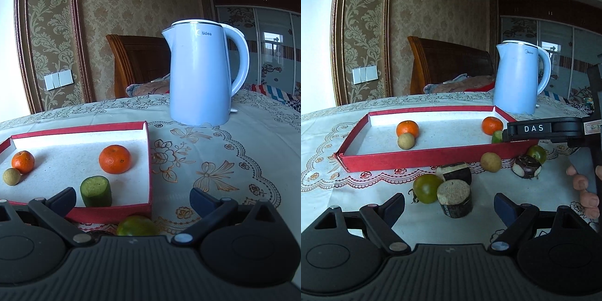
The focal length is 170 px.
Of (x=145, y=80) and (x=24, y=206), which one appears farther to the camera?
(x=145, y=80)

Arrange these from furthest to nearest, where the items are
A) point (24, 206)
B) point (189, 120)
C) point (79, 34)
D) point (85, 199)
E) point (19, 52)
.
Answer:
1. point (79, 34)
2. point (19, 52)
3. point (189, 120)
4. point (85, 199)
5. point (24, 206)

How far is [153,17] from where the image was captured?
4.320 ft

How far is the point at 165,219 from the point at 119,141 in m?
0.183

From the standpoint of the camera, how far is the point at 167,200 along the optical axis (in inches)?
7.60

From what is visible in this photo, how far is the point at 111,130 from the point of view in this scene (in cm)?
30.9

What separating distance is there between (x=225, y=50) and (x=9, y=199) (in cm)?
48.9

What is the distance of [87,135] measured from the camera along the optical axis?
12.24 inches

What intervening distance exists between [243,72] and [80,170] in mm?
412

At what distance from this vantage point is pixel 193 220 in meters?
0.164

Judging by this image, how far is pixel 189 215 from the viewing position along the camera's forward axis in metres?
0.172

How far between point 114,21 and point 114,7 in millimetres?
134

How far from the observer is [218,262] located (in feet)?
0.144

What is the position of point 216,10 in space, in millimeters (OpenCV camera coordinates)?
(1442, -2808, 2462)

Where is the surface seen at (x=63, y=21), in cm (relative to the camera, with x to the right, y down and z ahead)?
(-49.7, -77.6, 71.5)

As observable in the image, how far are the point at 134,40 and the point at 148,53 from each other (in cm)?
16.0

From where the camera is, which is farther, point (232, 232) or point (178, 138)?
point (178, 138)

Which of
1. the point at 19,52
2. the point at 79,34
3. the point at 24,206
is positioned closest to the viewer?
the point at 24,206

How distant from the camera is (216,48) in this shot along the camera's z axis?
291 mm

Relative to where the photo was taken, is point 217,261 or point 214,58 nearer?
point 217,261

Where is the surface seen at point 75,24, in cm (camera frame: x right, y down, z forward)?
(-44.0, -78.7, 78.1)

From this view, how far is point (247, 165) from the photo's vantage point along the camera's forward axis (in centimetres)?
23.3

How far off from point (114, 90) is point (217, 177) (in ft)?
3.865
